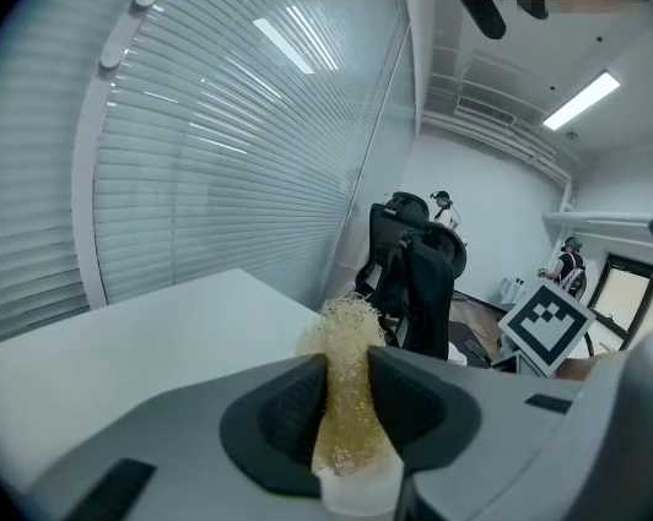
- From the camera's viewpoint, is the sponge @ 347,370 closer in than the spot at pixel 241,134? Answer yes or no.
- yes
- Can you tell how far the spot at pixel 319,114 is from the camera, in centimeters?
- Its depth is about 51.8 cm.
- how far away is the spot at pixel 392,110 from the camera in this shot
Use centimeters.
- Depth: 105.3 cm.
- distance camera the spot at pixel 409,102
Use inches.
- The camera is 54.1 in from the spot at pixel 409,102.
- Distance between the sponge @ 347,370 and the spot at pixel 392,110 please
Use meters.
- Just about 1.559 m.
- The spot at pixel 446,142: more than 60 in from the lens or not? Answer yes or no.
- yes
